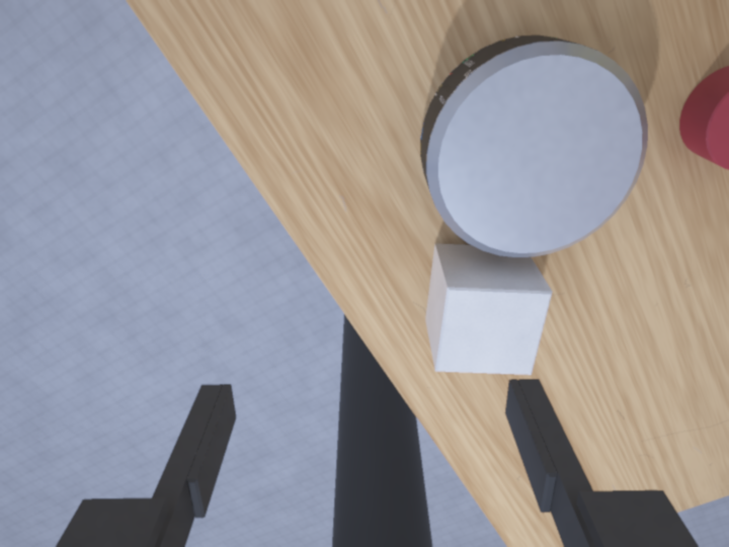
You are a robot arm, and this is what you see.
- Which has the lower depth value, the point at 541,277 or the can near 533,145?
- the can near 533,145
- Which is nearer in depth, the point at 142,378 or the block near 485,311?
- the block near 485,311
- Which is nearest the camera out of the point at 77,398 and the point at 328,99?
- the point at 328,99
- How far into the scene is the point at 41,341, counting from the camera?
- 110.0 centimetres
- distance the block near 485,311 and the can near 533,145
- 7.0 centimetres
